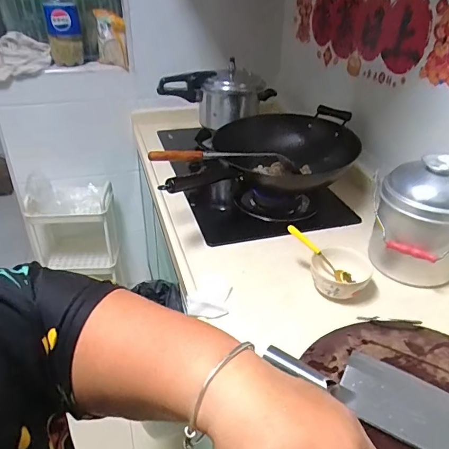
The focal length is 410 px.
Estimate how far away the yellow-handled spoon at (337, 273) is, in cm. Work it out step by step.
Edge pixels: (287, 229), (350, 283)
Actual span across the view ≈ 16.7 cm
Apparent span = √((350 - 287)² + (283 - 229)²) = 83 px
Depth = focal length × actual span / apparent span = 410 × 16.7 / 83 = 82.5 cm
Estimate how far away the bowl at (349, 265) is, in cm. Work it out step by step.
Edge pixels: (310, 273), (373, 273)
Actual span across the view ≈ 12.3 cm
Apparent span = 373 - 310 = 63 px
Depth = focal length × actual span / apparent span = 410 × 12.3 / 63 = 80.0 cm
